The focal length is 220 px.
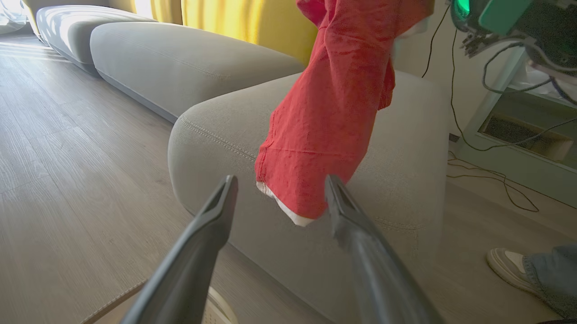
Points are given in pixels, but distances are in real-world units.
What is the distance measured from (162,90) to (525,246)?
151.4cm

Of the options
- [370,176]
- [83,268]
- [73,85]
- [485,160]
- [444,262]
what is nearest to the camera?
[370,176]

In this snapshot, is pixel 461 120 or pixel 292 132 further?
pixel 461 120

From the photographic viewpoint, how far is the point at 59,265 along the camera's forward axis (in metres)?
0.494

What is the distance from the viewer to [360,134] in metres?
0.196

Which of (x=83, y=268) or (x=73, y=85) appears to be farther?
(x=73, y=85)

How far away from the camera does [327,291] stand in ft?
1.221

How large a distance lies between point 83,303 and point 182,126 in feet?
1.429

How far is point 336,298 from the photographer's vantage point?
37.0 cm

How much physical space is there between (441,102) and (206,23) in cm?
141.8

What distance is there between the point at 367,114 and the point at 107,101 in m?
1.488

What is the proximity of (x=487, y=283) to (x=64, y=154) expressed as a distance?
1499mm

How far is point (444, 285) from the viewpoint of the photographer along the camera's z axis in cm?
60.2

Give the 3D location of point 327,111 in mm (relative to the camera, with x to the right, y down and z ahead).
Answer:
(36, -39, 197)

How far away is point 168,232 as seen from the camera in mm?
607

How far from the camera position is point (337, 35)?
0.178 meters

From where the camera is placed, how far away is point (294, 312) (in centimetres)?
49.4

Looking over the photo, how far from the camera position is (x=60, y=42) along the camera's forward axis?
145.4 centimetres

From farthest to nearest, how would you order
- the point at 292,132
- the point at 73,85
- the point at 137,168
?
the point at 73,85 > the point at 137,168 > the point at 292,132

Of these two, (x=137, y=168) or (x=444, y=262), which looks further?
(x=137, y=168)

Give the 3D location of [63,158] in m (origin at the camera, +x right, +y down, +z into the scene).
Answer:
(-0.833, 0.011, 0.788)

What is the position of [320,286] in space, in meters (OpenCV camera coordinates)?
(0.059, 0.228, 0.376)

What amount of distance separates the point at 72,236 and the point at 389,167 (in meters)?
0.789
